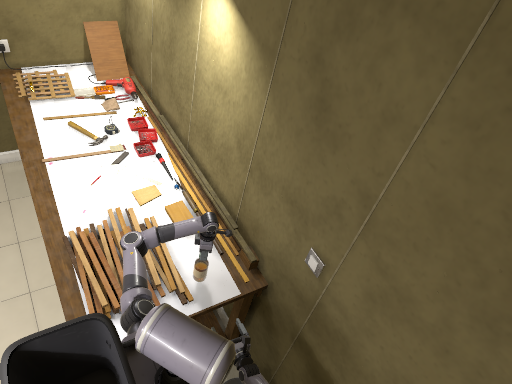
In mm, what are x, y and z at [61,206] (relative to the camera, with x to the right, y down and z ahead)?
(-950, 71, 1963)

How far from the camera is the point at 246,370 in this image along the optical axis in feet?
4.56

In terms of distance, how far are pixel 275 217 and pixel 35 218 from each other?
6.486ft

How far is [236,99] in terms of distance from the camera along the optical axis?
5.665 feet

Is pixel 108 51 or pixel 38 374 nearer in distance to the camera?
pixel 38 374

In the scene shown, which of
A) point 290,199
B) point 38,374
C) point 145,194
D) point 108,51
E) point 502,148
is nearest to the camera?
point 502,148

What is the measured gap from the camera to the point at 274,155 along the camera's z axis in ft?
5.16

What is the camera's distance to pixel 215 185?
2145mm

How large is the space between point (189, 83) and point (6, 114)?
5.279 feet

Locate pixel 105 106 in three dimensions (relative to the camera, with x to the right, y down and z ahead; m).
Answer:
(-0.960, -0.545, 2.561)

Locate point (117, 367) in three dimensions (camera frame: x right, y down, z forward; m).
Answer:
(-0.367, 0.465, 1.065)

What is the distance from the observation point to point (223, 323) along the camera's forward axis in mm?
2533

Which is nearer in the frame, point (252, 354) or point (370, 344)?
point (370, 344)

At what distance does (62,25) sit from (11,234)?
1425 mm

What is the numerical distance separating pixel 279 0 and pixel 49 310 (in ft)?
7.03

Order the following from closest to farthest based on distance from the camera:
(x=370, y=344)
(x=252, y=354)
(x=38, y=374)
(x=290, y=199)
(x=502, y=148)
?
(x=502, y=148), (x=38, y=374), (x=370, y=344), (x=290, y=199), (x=252, y=354)

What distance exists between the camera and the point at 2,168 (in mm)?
3062

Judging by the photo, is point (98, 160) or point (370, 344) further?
point (98, 160)

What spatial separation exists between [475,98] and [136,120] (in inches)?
82.32

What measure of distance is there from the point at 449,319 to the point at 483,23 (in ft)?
2.33

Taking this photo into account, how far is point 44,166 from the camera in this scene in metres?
2.12

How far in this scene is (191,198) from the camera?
2168 millimetres

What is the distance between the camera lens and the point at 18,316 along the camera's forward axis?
7.616 feet
